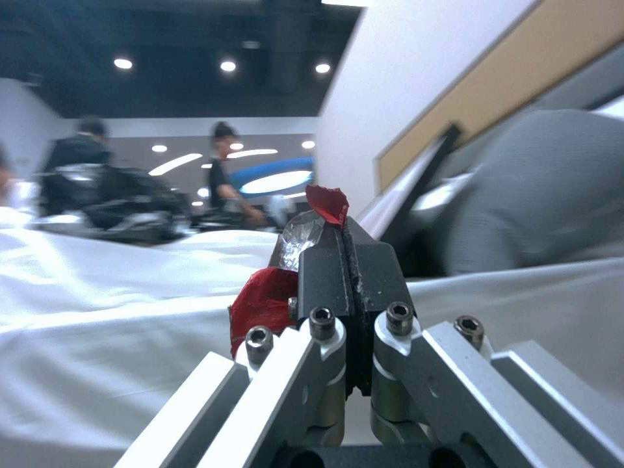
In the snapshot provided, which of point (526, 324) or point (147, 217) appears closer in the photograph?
point (526, 324)

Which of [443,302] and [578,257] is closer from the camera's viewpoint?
[443,302]

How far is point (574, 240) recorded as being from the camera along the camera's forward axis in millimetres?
527

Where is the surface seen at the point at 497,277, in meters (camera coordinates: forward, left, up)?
(0.367, -0.213, -0.038)

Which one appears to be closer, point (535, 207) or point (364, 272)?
point (364, 272)

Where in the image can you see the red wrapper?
(264,305)

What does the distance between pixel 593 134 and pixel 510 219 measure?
176 mm

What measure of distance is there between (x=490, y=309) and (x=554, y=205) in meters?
0.296

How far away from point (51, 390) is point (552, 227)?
2.362 ft

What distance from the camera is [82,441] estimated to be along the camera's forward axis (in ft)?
1.050

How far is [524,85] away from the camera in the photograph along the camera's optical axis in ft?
3.811

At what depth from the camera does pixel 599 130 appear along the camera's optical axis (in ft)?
1.803

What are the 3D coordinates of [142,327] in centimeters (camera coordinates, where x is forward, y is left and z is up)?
(36.1, 19.5, -8.0)

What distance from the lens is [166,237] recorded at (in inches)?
25.30

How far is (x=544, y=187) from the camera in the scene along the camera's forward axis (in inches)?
21.95

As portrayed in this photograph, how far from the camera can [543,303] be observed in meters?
0.363

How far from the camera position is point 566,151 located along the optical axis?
565 mm

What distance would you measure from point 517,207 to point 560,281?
22.3 centimetres
